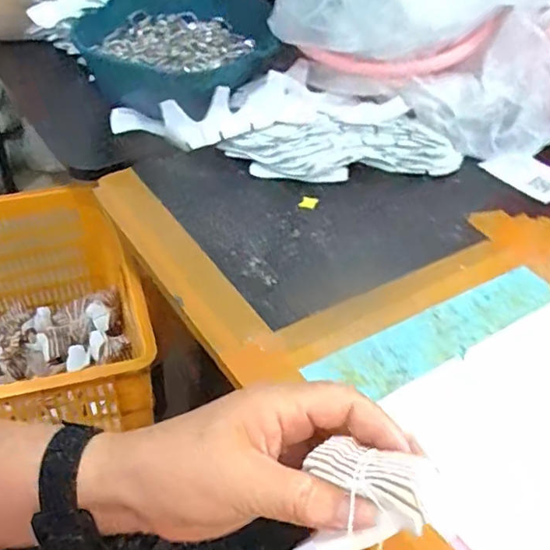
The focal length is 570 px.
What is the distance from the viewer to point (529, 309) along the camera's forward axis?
52.5 cm

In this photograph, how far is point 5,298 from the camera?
3.204ft

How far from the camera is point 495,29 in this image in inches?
26.64

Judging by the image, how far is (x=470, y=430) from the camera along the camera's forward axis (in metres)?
0.43

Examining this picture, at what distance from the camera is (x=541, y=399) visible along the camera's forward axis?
0.46 m

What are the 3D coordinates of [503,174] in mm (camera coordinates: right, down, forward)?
(232, -97, 669)

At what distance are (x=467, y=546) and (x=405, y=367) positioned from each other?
14.2 cm

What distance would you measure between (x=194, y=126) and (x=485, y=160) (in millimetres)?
316

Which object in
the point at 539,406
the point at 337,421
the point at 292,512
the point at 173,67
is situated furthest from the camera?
the point at 173,67

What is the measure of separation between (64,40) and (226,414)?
674mm

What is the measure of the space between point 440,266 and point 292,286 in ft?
0.45

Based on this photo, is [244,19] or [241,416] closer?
[241,416]

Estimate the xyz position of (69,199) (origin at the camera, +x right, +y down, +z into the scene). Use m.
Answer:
(-0.339, -0.121, 0.909)

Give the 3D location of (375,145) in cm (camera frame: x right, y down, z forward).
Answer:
(9.8, -13.0, 65.2)

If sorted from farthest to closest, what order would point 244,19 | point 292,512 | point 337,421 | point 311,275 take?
point 244,19, point 311,275, point 337,421, point 292,512

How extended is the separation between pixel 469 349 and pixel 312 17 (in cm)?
35.8

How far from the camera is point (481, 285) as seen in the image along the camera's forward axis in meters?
0.54

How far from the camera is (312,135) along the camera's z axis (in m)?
0.64

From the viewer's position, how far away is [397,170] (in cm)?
64.6

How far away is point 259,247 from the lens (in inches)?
21.51

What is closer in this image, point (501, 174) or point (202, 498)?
point (202, 498)

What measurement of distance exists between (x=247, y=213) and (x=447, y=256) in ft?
0.62

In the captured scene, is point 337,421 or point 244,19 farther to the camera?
point 244,19
